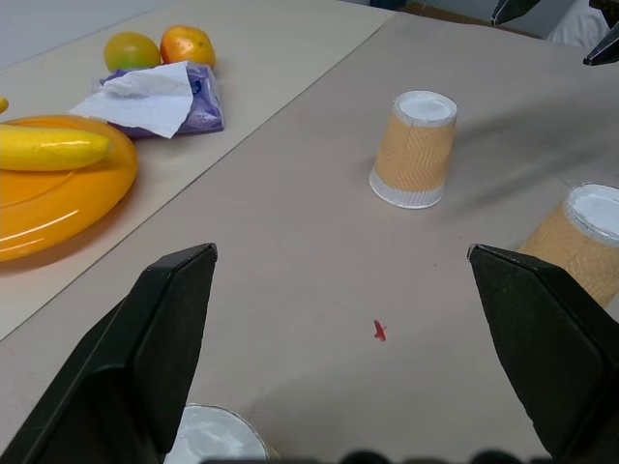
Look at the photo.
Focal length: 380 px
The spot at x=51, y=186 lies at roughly 12 inches from the camera.
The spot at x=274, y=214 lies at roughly 13 inches from the camera.
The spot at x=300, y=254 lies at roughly 12 inches from the camera.
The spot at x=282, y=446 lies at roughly 8 inches from the camera.
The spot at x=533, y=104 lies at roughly 18 inches from the camera.
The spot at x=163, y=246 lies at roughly 12 inches from the camera.
